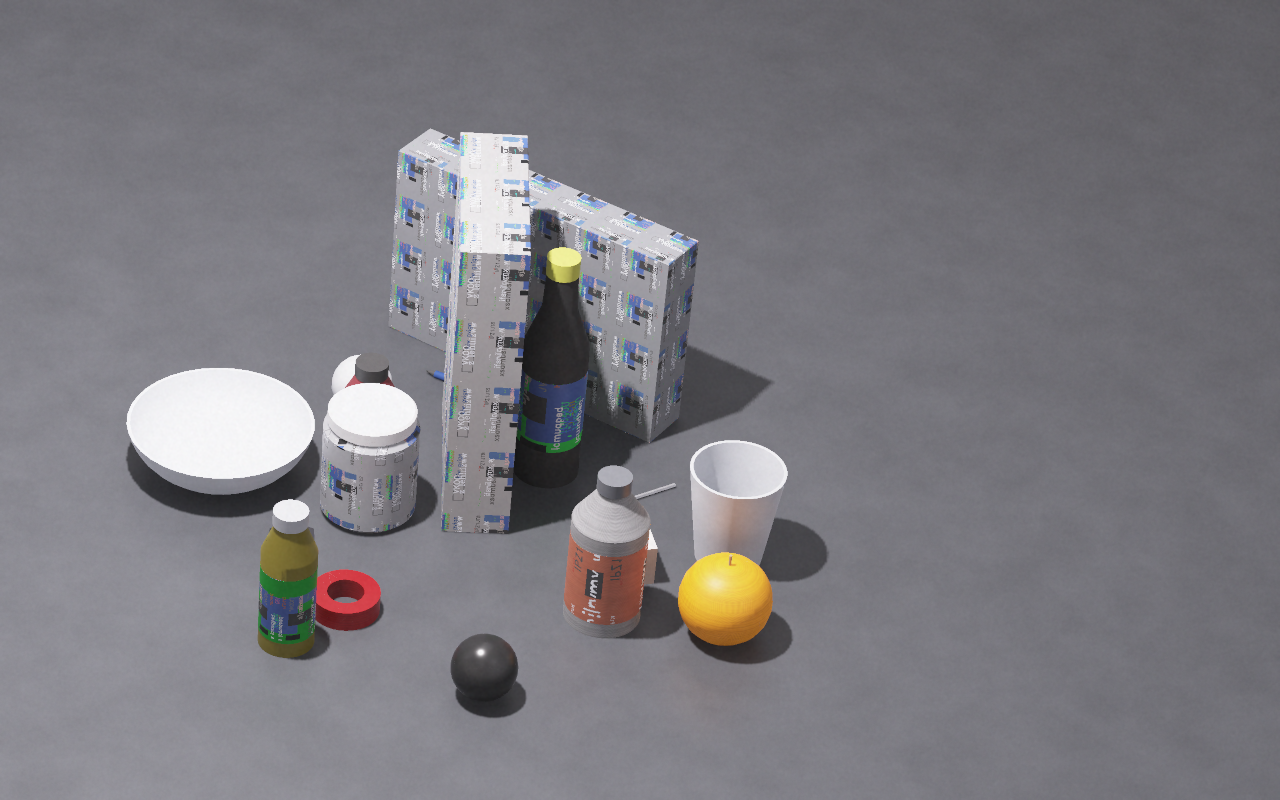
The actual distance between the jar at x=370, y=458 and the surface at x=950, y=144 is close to 93 cm.
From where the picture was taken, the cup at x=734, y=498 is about 326 cm away.
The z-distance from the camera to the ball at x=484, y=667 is 313 cm.
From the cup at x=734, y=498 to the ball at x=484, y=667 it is 29 cm.
